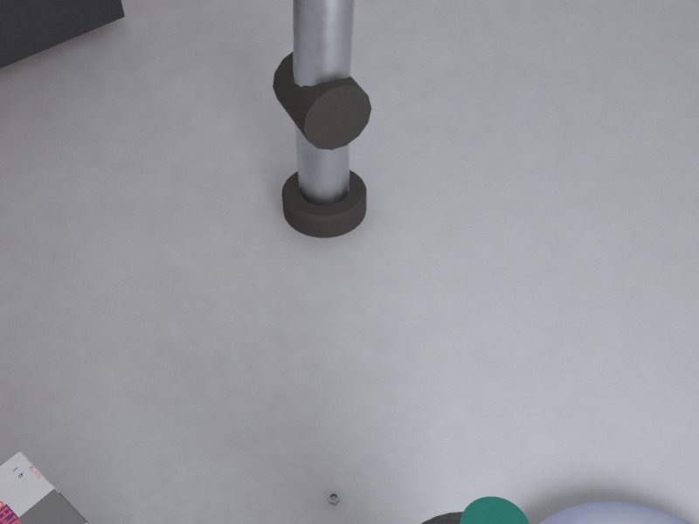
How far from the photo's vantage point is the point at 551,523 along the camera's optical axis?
61.8 centimetres

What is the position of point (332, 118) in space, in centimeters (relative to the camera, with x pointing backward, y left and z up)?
(-75.3, 1.7, 14.5)

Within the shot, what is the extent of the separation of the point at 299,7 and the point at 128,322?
36.5 centimetres

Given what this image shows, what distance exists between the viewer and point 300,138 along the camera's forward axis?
800 mm

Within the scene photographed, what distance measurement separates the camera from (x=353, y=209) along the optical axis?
2.801ft

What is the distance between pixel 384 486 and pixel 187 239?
37.7 cm

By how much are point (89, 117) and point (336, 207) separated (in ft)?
1.346

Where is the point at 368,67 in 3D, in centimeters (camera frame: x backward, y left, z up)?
(-111.5, -2.8, 29.1)

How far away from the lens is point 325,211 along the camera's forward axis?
2.785 feet

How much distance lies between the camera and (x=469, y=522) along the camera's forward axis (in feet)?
1.032

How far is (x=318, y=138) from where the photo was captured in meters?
0.763

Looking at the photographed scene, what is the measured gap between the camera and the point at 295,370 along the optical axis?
74.2 centimetres

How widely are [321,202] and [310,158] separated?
6.2 cm

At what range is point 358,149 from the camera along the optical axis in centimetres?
98.1

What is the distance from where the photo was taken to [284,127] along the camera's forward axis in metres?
1.014

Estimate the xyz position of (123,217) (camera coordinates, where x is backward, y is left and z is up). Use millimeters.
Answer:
(-894, 271, 54)

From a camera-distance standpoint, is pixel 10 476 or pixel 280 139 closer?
pixel 10 476

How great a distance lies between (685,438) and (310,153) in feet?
1.525

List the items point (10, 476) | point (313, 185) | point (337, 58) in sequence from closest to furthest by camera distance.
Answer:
1. point (10, 476)
2. point (337, 58)
3. point (313, 185)

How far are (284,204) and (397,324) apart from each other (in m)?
0.201

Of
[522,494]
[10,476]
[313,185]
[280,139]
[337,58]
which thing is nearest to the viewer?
[10,476]

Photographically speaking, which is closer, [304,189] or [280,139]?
[304,189]

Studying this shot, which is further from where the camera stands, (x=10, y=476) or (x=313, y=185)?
(x=313, y=185)
